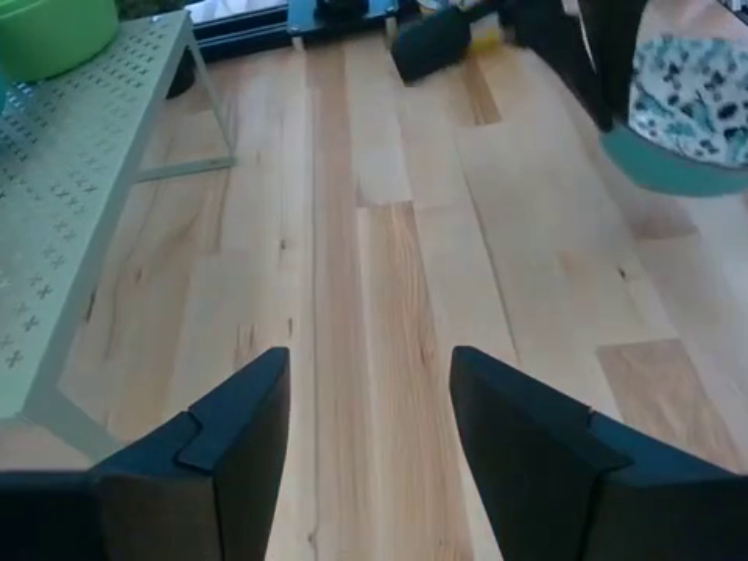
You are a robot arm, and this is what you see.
Q1. Advance the TCP 10 centimetres along its approach direction: would it remain short of the patterned bowl located at <726, 106>?
A1. yes

Q2. how far left right up down to get on the patterned bowl located at <726, 106>
(Unit: cm) Roughly is fine. Leave out the unit. Positive means right and up.
A2. (24, 5)

